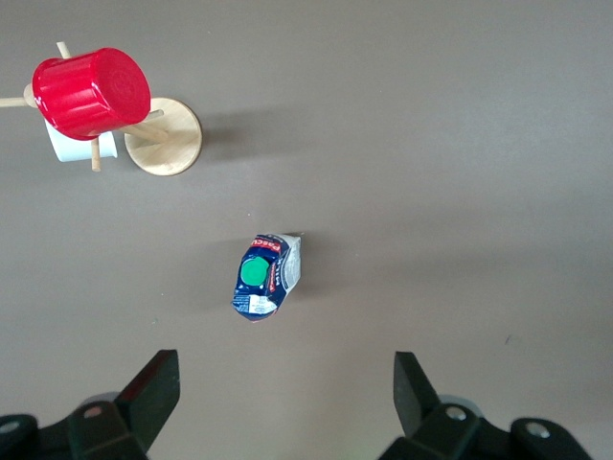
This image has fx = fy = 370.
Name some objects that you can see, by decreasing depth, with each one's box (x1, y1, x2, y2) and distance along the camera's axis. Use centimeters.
- blue snack package: [233, 234, 301, 322], 45.6 cm
- red mug: [33, 48, 150, 141], 30.9 cm

